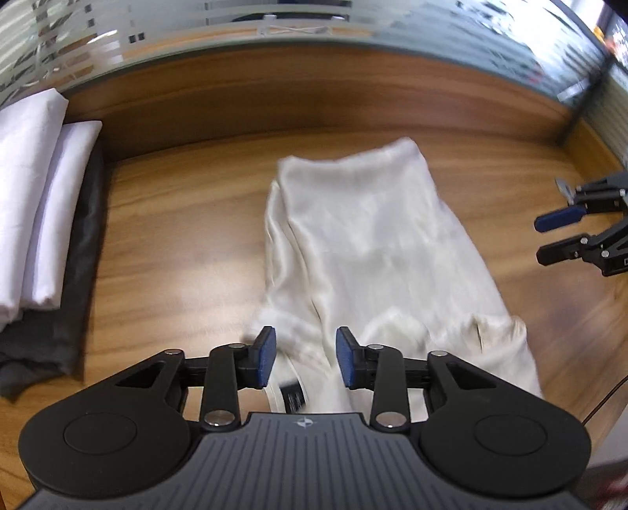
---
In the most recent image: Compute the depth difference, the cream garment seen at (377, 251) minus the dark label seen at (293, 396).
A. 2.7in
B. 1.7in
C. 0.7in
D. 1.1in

A

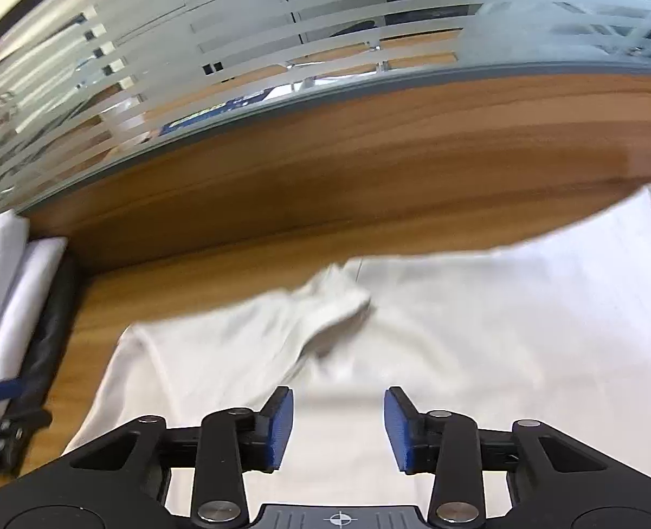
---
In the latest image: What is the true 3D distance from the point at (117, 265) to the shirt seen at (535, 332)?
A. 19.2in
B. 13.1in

A

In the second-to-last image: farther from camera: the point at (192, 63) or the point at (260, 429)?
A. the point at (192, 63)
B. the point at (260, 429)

A

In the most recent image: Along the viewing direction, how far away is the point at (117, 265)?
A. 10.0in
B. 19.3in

B

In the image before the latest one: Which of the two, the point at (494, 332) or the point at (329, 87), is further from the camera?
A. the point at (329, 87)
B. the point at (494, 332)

A

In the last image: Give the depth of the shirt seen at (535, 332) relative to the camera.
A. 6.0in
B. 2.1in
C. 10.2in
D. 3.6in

C

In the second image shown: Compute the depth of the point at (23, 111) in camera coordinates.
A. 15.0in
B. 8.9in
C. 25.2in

A

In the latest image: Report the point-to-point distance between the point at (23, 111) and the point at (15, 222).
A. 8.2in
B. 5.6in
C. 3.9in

B

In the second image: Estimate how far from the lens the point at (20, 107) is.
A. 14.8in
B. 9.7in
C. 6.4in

A

